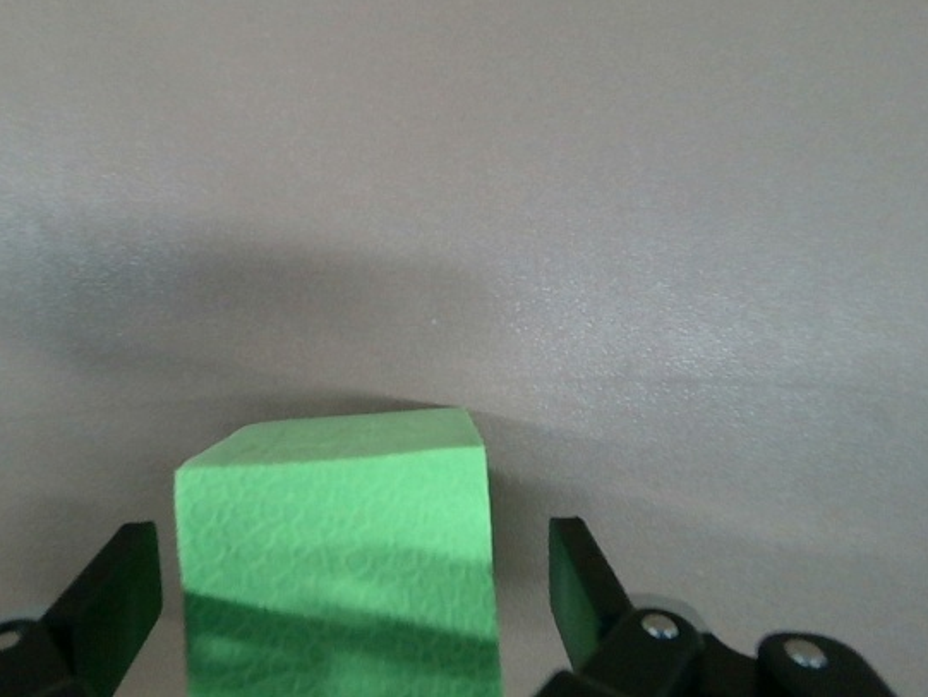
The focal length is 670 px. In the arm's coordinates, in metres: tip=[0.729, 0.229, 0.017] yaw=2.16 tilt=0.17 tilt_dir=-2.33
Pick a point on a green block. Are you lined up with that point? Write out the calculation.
Green block: pixel (337, 551)
Where the gripper would land: (356, 529)
Offset right in the picture ≈ 0.001 m
Offset up in the picture ≈ 0.008 m (measured in the arm's xy plane; from this camera angle, the point appears below the landing spot)
Picture right, in the arm's axes = (cos(yaw), sin(yaw)) = (cos(2.16), sin(2.16)) = (-0.556, 0.831)
Picture up, in the arm's axes = (-sin(yaw), cos(yaw)) = (-0.831, -0.556)
Move = offset right * picture right + offset up * picture up = 0.001 * (-0.556, 0.831) + 0.008 * (-0.831, -0.556) = (-0.007, -0.004) m
New position = tip + move = (0.729, 0.229) + (-0.007, -0.004) = (0.722, 0.225) m
Distance to move = sqrt((-0.007)^2 + (-0.004)^2) = 0.008 m
Lined up (within 0.02 m)? 0.008 < 0.02, so yes
